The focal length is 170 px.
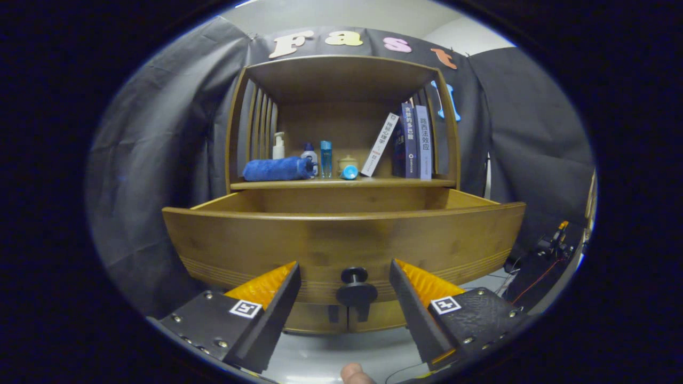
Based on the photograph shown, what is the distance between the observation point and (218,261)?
6.09 inches

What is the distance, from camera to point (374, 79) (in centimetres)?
42.2

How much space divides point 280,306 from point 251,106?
0.541 meters

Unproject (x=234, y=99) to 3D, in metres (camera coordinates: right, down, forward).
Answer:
(-0.269, -0.278, 0.290)

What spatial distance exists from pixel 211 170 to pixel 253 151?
388 millimetres

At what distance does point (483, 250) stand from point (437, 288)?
5.49 inches

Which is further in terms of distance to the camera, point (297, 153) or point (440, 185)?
point (297, 153)

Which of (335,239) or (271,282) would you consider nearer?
(271,282)

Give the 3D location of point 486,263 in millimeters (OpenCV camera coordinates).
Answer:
(200, 105, 169)

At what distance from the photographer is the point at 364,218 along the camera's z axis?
0.148 m

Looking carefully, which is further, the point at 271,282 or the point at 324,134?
the point at 324,134

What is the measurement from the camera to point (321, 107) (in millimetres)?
623

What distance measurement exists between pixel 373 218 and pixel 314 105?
680 millimetres

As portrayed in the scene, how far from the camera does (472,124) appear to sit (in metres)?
0.721

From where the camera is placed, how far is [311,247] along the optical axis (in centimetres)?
15.1

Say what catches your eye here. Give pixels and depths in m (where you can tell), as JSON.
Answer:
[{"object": "rolled blue towel", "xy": [277, 168], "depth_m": 0.375}, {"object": "countertop", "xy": [400, 183], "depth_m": 0.347}, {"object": "white pump bottle", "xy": [278, 145], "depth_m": 0.551}, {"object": "small lidded jar", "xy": [348, 164]}]

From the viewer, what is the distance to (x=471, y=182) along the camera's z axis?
0.797 m

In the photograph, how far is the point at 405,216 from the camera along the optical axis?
0.149m
